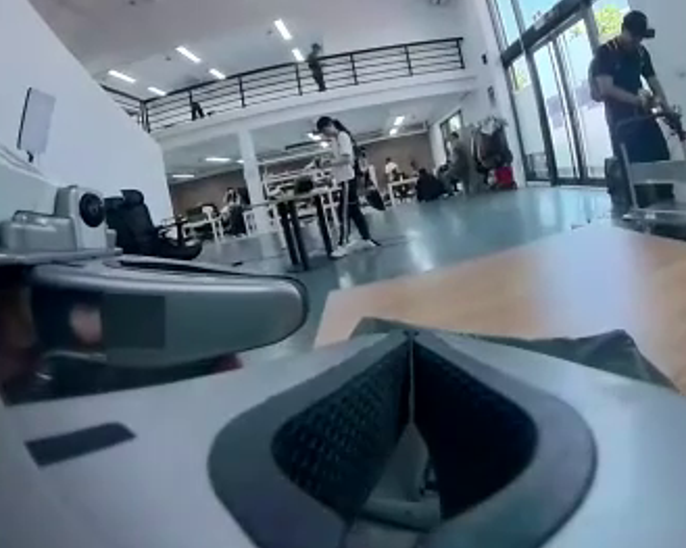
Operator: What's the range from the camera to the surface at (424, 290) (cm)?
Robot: 86
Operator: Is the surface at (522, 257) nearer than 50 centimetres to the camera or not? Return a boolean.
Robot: false
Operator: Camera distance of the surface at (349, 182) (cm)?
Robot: 312
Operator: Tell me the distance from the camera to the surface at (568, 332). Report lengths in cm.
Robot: 49
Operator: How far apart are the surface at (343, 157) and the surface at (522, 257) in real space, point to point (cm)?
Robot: 252
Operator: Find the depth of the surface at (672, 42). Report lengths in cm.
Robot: 123
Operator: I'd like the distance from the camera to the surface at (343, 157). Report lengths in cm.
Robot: 304
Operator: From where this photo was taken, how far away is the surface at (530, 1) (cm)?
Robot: 305
